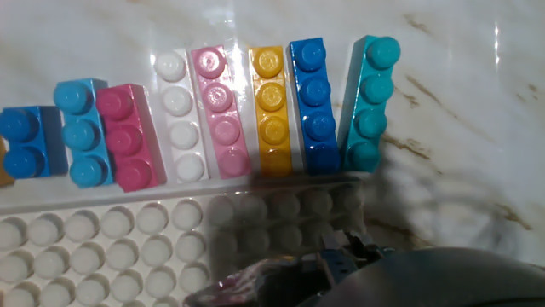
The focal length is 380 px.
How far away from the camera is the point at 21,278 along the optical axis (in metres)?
0.352

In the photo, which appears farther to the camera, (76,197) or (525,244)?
(525,244)

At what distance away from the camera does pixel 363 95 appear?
357 mm

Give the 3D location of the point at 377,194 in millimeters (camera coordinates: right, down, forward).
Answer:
(107, 41, 415)

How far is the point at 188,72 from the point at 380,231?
0.850 feet

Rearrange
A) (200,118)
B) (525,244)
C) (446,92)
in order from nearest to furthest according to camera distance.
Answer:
(200,118) < (446,92) < (525,244)

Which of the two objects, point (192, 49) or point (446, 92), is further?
point (446, 92)

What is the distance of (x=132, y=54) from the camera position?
375mm

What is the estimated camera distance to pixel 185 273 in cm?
37.1

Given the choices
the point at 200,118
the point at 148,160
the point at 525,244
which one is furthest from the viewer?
the point at 525,244

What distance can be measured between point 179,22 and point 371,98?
199 mm

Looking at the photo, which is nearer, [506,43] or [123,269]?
[123,269]

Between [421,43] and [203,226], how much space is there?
0.952 feet

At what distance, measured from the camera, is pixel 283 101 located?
1.185ft

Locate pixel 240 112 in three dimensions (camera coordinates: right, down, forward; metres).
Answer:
(-0.038, -0.044, 0.391)

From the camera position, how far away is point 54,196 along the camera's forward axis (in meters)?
0.381

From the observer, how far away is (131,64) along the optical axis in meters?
0.376

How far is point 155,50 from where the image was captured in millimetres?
377

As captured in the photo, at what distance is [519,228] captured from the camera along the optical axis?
43.8 centimetres

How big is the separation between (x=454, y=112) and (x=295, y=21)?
195 mm

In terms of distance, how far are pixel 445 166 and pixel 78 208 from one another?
37.5cm

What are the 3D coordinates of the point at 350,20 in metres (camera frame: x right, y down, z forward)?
(0.073, -0.137, 0.392)

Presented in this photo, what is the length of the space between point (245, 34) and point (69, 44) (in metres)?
0.168
